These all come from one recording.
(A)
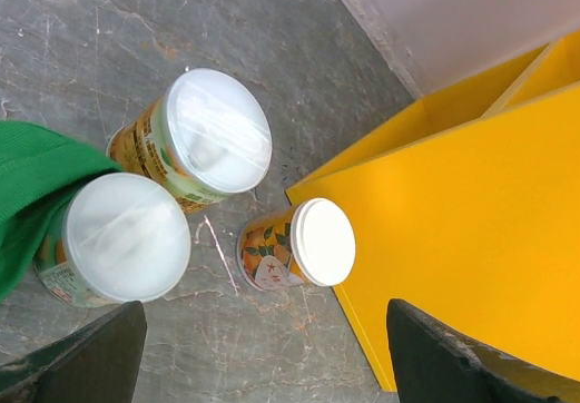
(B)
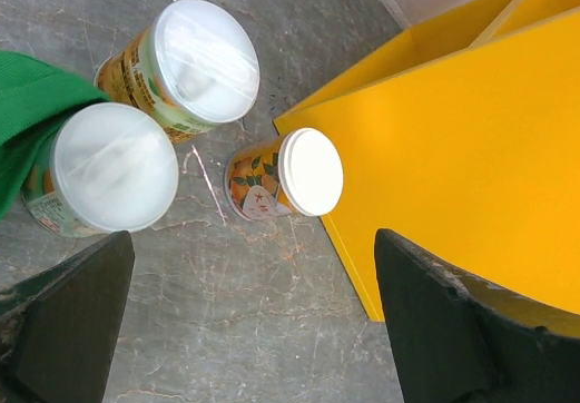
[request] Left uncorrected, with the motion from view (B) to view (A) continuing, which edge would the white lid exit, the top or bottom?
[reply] Bottom.
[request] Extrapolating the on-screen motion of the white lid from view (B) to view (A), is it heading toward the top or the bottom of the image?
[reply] The bottom.
